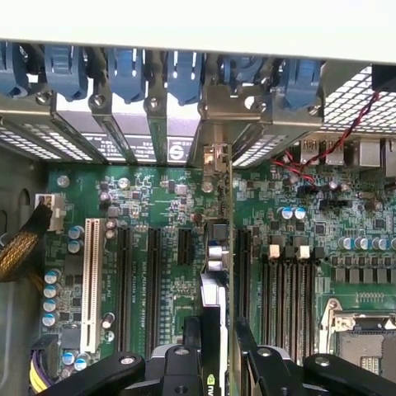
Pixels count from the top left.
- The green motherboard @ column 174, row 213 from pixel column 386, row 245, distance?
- approximately 6.1 in
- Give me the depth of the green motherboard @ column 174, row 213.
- approximately 9.0 in
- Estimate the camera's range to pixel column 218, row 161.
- approximately 6.6 in
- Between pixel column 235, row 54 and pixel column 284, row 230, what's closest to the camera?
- pixel column 235, row 54
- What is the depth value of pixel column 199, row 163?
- approximately 8.6 in
